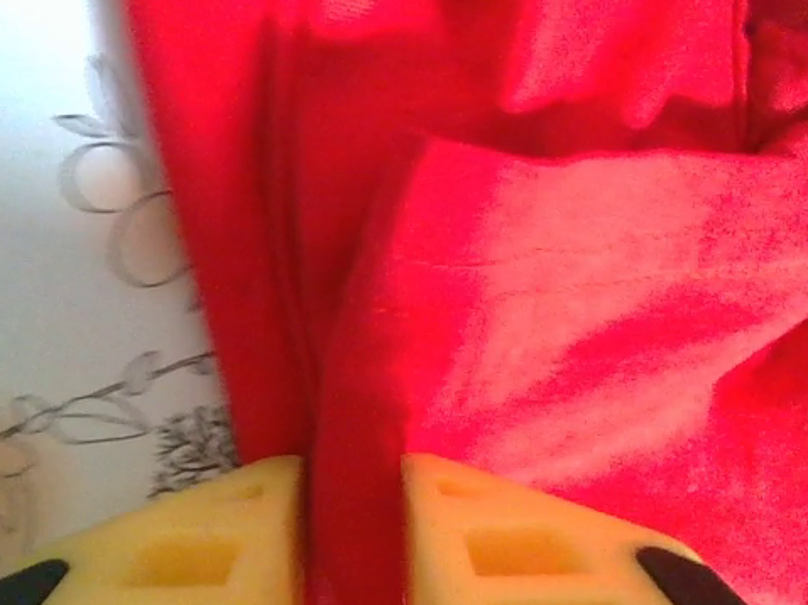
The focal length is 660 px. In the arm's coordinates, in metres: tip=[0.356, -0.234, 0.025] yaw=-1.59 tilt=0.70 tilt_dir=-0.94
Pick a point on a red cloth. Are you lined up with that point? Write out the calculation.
Red cloth: pixel (511, 114)
Spot straight below the gripper: (351, 483)
Offset right in the image ≈ 0.028 m
Offset up in the image ≈ 0.054 m
Image right, in the arm's axes = (cos(yaw), sin(yaw)) = (cos(-1.59), sin(-1.59)) = (-0.019, -1.000)
Image up, in the arm's axes = (-sin(yaw), cos(yaw)) = (1.000, -0.019)
Move = offset right × image right + offset up × image up = 0.028 × (-0.019, -1.000) + 0.054 × (1.000, -0.019) = (0.053, -0.029) m
Goal = tip + move = (0.356, -0.234) + (0.053, -0.029) = (0.409, -0.263) m
Length of the move = √(0.053² + (-0.029)²) = 0.060 m
Lined up (within 0.02 m)? 0.060 ≥ 0.02, so no
